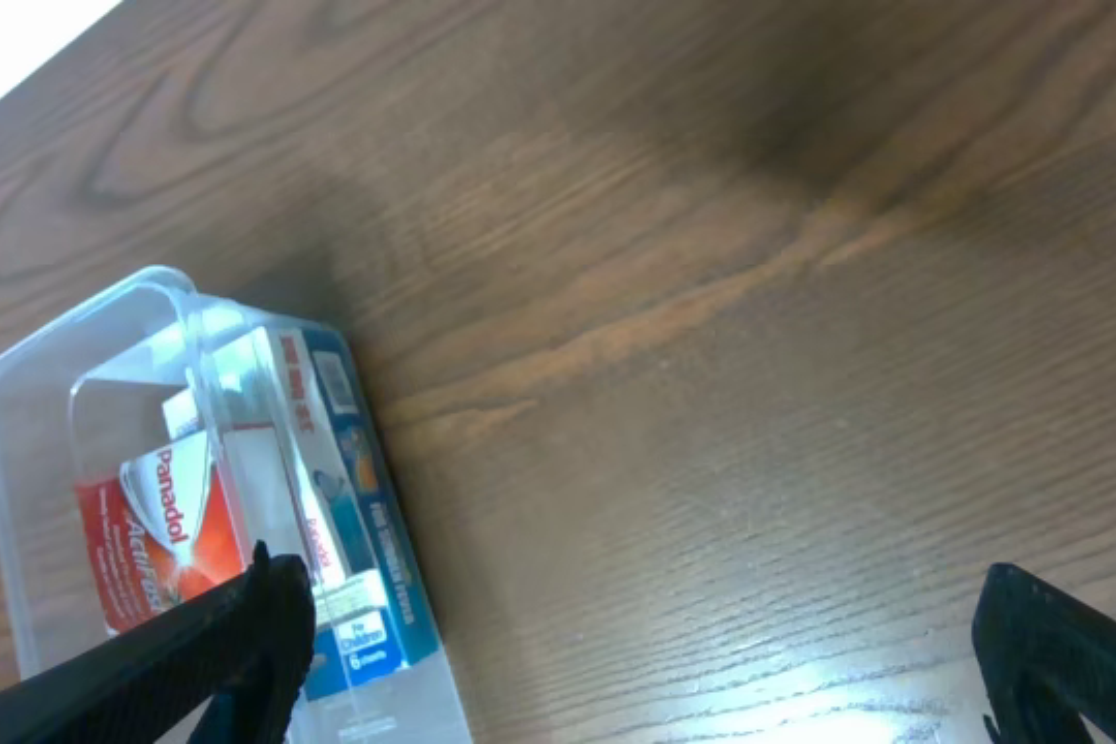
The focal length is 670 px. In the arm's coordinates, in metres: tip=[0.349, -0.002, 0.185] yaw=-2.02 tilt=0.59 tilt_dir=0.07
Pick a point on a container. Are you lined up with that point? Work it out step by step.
Container: at (160, 368)
Spot straight below the gripper: (790, 486)
Error right in the image ≈ -0.294 m
Error up in the image ≈ 0.048 m
Image right, in the arm's axes = (cos(yaw), sin(yaw)) = (cos(-2.02), sin(-2.02)) = (-0.434, -0.901)
Image up, in the arm's axes = (-sin(yaw), cos(yaw)) = (0.901, -0.434)
Move = error right · image right + error up · image up = -0.294 · (-0.434, -0.901) + 0.048 · (0.901, -0.434) = (0.171, 0.244) m
Goal = tip + move = (0.349, -0.002) + (0.171, 0.244) = (0.520, 0.242) m
Length of the move = √(0.171² + 0.244²) = 0.298 m
Lined up (within 0.02 m)? 0.298 ≥ 0.02, so no
